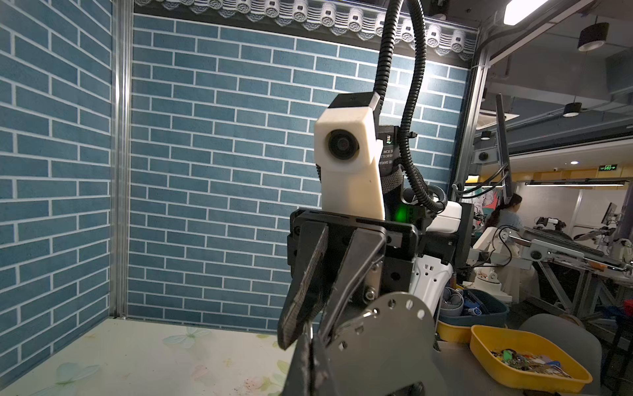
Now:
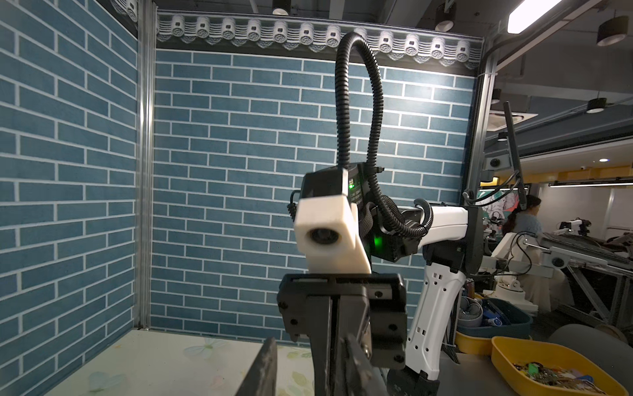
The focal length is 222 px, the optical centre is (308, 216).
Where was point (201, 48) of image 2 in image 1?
[185, 16]
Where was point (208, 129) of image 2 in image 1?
[192, 106]
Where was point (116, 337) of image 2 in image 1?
[90, 326]
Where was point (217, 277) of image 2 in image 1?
[200, 264]
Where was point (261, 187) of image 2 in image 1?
[248, 171]
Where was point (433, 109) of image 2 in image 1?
[426, 99]
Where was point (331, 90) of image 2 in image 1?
[324, 71]
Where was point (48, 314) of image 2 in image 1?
[8, 301]
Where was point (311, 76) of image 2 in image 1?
[304, 56]
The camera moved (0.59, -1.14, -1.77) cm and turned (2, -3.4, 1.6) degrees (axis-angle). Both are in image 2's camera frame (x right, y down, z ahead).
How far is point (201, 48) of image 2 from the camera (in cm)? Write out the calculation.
Match in image 1: (185, 16)
Lens distortion: small, but non-square pixels can throw off triangulation
Depth by eye ~ 68.4 cm
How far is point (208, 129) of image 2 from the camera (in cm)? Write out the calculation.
Match in image 1: (192, 106)
Lens distortion: small, but non-square pixels can throw off triangulation
Depth by eye ~ 70.7 cm
